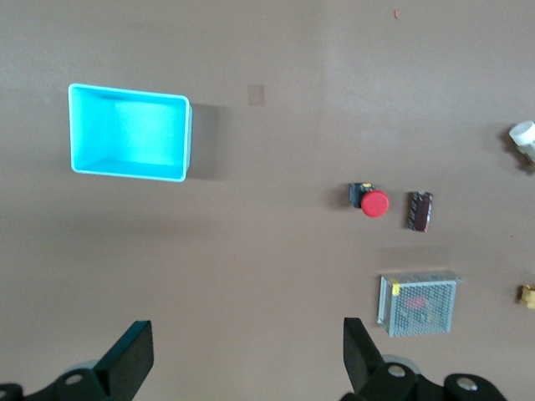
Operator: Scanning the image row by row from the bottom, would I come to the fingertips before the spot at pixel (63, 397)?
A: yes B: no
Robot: B
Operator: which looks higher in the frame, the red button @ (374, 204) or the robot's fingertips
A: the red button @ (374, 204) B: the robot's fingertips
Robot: A
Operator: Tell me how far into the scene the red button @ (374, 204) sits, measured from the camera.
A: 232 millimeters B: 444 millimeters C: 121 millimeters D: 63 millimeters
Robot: B
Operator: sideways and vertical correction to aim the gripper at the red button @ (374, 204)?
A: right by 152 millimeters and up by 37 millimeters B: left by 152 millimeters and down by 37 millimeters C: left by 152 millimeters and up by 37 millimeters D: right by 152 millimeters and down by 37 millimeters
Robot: A
